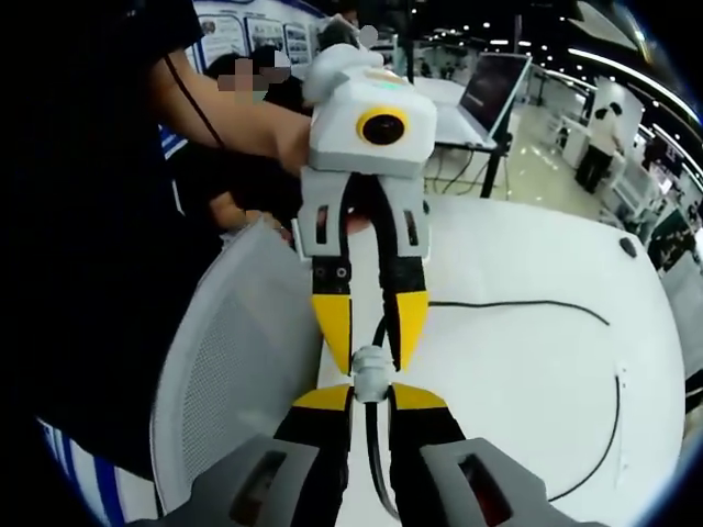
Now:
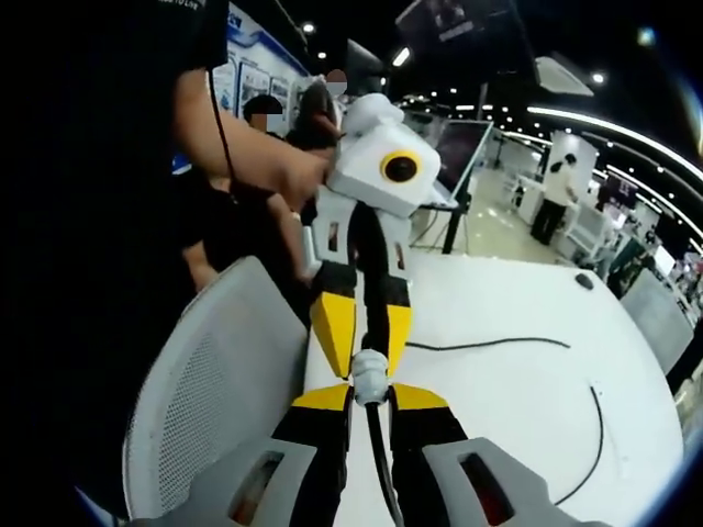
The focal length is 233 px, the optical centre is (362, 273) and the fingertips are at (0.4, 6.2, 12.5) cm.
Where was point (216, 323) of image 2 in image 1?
[231, 294]
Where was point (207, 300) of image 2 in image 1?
[218, 272]
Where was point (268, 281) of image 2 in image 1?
[284, 241]
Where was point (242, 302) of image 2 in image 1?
[257, 267]
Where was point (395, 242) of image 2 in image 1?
[405, 210]
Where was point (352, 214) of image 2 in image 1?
[344, 191]
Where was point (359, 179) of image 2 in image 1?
[339, 151]
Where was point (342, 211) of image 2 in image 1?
[332, 189]
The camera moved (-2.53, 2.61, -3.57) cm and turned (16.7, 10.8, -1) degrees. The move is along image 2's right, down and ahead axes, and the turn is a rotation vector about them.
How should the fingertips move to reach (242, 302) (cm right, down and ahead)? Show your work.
In image 1: (257, 267)
Lens distortion: too large to triangulate
Depth: about 26.2 cm
Right of the camera: about -15.0 cm
Down from the camera: about 3.7 cm
From the fingertips = (right, down, depth) - fingertips = (-15.0, 3.7, 26.2) - (0.4, 6.2, 12.5) = (-15.4, -2.5, 13.7) cm
Would closing now pinch that exact spot? no
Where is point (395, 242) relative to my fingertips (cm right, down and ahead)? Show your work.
In image 1: (405, 210)
Lens distortion: small
Corrected for the turn = (405, 210) rotated by (-16.7, -10.8, 1) degrees = (360, 280)
Shift in y = 280 - 242 = 38 px
Pixels from centre = 280 - 273 = 7 px
Depth = (focal length * move down - pixels from centre * move ahead) / shift = (233 * 2.61 - 7 * (-3.57)) / 38 = (608.13 - (-24.99)) / 38 = 633.12 / 38 = 16.7 cm
Right of the camera = (x - centre x) * depth / focal length = (395 - 362) * 16.7 / 233 = 2.4 cm
Down from the camera = (y - centre y) * depth / focal length = (242 - 273) * 16.7 / 233 = -2.2 cm
From the fingertips = (right, down, depth) - fingertips = (2.4, -2.2, 16.7) - (0.4, 6.2, 12.5) = (2.0, -8.4, 4.2) cm
Would closing now pinch that exact spot? no
